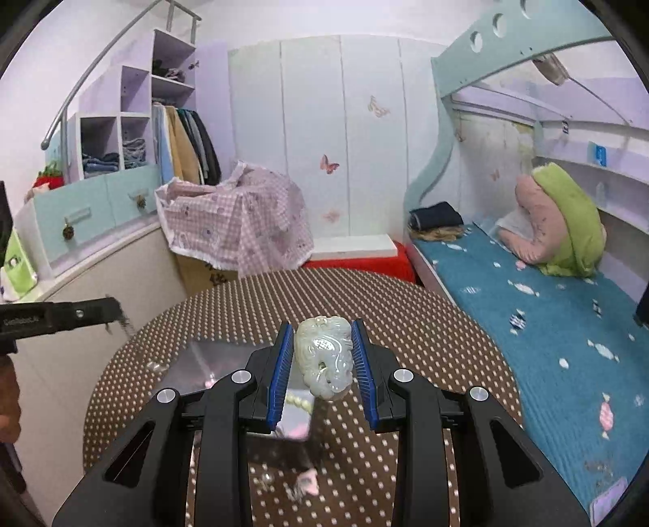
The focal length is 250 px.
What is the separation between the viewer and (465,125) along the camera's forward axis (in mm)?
1311

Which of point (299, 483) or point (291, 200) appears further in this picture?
point (291, 200)

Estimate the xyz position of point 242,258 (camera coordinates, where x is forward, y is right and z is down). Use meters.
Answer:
(0.966, -0.306, -0.047)

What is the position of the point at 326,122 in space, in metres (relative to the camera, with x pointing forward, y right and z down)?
(1.430, 0.042, -0.958)

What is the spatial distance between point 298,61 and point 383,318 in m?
1.723

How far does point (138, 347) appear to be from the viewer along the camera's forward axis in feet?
1.052

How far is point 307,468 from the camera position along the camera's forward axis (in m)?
0.163

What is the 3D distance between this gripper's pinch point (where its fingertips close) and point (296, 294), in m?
0.321

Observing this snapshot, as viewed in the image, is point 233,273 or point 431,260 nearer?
point 233,273

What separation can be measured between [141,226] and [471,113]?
6.948 feet

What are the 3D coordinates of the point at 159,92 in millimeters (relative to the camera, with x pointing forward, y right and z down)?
(1032, -1007, -1117)

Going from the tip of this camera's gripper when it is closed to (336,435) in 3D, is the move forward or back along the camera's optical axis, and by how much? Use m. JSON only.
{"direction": "forward", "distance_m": 0.069}

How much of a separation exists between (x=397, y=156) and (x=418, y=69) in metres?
0.691

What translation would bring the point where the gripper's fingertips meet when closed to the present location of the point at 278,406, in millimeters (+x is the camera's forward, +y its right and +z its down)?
(-59, -14, 7)

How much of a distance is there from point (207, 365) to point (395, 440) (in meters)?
0.189

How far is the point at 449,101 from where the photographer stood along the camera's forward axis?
122.2 centimetres

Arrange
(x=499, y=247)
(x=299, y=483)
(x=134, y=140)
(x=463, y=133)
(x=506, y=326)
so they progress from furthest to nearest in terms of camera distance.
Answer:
(x=463, y=133)
(x=499, y=247)
(x=134, y=140)
(x=506, y=326)
(x=299, y=483)

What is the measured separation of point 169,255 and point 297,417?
1158mm

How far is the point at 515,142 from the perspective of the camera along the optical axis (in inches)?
50.19

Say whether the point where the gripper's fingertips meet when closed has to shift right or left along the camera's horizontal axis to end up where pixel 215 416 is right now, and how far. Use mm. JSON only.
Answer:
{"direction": "left", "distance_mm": 30}

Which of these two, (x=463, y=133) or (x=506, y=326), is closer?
(x=506, y=326)

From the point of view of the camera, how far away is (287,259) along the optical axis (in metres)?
1.355

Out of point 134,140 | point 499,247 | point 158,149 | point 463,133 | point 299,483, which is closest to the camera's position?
point 299,483

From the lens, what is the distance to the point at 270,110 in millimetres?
1407

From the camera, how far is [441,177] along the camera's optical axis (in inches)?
58.88

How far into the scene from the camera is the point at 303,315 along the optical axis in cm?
38.8

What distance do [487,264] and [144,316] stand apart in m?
1.627
